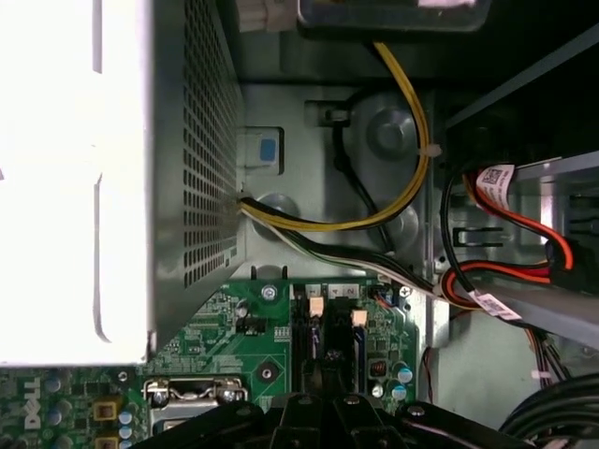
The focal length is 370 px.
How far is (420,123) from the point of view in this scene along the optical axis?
147mm

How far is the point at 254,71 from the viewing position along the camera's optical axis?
191mm

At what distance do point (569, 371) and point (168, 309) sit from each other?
0.178 metres

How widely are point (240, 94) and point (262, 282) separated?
96 millimetres

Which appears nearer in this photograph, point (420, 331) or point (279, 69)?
point (279, 69)

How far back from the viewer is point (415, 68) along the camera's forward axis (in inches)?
7.04

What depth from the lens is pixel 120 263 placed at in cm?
5.4

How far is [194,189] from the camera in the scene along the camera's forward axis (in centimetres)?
8.4

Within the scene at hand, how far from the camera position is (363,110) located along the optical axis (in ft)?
0.687

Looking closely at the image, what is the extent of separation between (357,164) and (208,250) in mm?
131

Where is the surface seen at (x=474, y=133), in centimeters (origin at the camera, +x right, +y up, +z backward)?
(8.2, 4.5, -17.3)

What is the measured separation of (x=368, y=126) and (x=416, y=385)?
146 mm

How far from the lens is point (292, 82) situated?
0.207 meters

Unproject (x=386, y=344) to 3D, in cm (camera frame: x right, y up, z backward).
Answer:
(4.7, -6.3, -20.0)

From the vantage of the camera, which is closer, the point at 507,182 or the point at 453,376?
the point at 507,182

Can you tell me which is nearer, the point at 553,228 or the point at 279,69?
the point at 279,69

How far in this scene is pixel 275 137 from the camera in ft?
0.682

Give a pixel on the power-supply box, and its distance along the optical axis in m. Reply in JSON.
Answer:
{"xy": [76, 177], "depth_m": 0.053}
